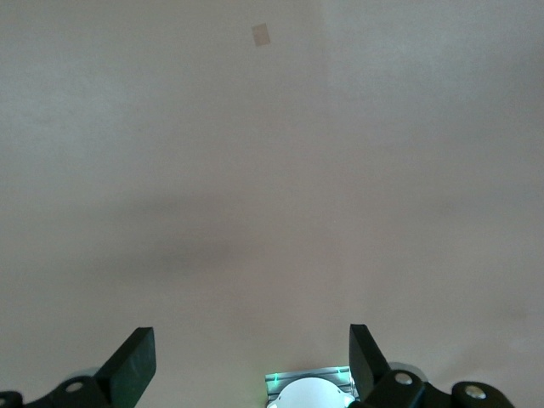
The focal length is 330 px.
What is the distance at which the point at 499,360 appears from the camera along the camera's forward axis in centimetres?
66.8

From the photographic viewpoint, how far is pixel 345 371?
678 millimetres

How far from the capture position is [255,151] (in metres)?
0.56

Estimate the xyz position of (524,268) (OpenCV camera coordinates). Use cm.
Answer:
(46.9, 11.4, 61.4)

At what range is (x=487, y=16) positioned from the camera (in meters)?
0.50

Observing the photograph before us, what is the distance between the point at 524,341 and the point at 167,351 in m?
0.72

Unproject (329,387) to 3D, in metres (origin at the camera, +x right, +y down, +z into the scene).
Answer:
(0.113, 0.369, 0.674)

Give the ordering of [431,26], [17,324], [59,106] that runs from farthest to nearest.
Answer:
[17,324], [59,106], [431,26]

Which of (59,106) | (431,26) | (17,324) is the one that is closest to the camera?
(431,26)

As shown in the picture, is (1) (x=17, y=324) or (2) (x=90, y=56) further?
(1) (x=17, y=324)

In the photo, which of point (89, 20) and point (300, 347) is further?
point (300, 347)

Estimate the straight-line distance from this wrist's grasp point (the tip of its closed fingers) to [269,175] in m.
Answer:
0.42

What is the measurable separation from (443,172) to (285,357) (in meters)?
0.47

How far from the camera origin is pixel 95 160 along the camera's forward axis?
56.7cm

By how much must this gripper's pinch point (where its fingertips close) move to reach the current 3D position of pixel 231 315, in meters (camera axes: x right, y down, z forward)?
(-0.074, 0.150, 0.482)

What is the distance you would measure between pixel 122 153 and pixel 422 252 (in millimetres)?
565

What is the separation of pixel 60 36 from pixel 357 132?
0.50 metres

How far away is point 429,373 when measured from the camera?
0.68 meters

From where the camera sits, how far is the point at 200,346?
66.6 cm

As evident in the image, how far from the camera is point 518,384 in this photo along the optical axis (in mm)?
683

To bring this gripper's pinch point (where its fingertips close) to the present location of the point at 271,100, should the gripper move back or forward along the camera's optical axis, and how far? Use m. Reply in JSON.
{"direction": "forward", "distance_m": 0.374}

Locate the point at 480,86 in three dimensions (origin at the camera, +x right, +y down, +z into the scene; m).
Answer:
(0.335, -0.197, 0.530)

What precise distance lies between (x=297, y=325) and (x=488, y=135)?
48.5cm

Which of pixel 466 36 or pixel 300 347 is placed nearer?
pixel 466 36

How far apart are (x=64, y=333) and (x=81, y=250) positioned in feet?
0.63

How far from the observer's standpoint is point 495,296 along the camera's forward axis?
0.63 meters

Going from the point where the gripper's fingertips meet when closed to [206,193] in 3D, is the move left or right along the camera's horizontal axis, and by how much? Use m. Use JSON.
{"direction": "left", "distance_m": 0.110}
